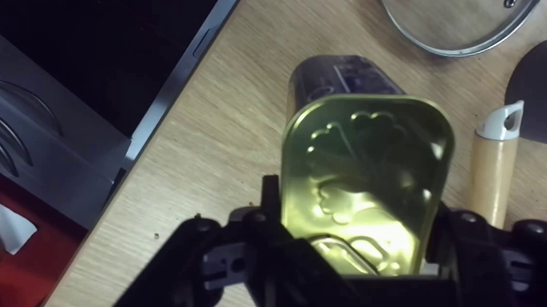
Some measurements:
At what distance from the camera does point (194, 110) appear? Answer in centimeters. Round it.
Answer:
26
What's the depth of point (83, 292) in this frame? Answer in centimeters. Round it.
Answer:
28
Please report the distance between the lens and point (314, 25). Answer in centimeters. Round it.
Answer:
26
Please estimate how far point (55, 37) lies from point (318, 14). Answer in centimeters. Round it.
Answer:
87
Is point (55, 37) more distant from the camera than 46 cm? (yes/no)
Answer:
Yes
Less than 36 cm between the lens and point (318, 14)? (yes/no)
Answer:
Yes
